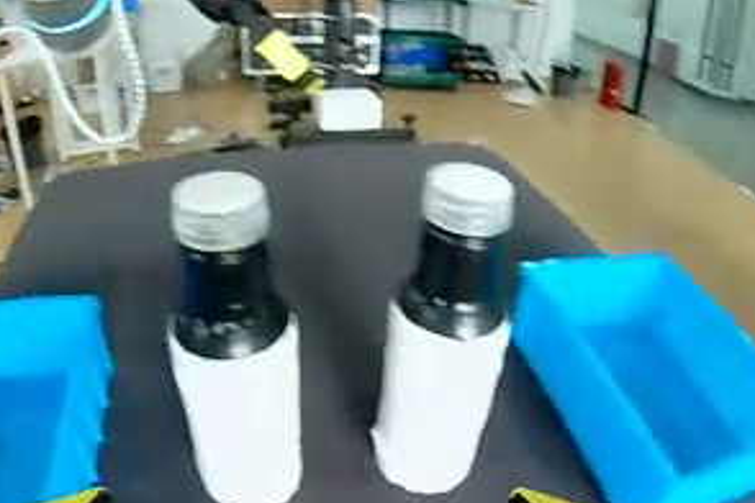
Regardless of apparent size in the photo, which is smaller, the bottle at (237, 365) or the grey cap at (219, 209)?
grey cap
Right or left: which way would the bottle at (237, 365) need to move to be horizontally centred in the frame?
right
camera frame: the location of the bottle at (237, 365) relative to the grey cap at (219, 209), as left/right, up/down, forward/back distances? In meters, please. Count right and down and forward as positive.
[0.002, 0.065, 0.030]
